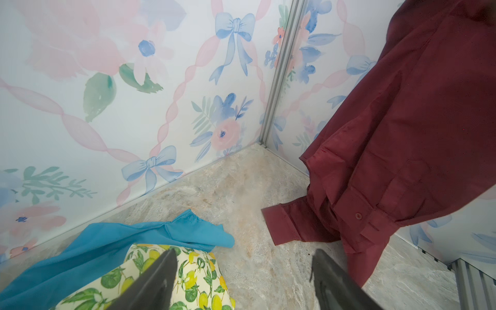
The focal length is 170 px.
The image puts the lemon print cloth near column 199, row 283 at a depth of 0.290 m.
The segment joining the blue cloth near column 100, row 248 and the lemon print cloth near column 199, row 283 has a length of 0.192 m.
